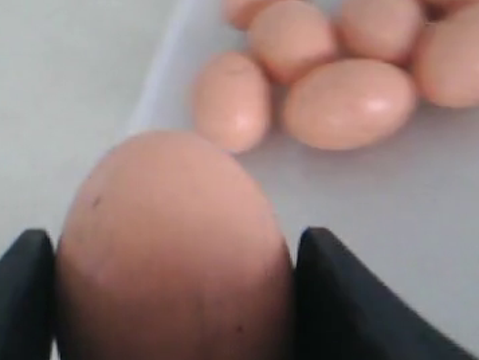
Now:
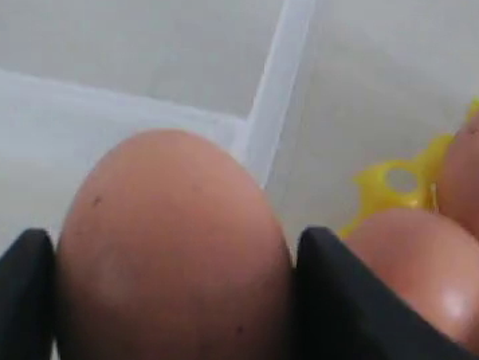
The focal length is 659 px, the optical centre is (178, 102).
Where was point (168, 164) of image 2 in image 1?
moved
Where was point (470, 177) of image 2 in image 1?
out of view
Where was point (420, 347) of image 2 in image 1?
on the gripper
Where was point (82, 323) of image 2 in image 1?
on the gripper
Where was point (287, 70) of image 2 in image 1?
out of view
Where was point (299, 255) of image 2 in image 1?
on the gripper
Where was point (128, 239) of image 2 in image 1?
moved
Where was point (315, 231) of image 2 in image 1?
on the gripper
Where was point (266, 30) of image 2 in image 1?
out of view
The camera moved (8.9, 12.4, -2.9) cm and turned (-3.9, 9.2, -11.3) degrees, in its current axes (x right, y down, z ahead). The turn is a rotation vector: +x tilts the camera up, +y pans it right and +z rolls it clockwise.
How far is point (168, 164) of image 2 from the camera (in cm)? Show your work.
Same point in image 1: it moved, so can't triangulate
Depth ≈ 11.7 cm
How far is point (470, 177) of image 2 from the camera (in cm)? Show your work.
Same point in image 1: out of view, so can't triangulate
Depth ≈ 18.4 cm
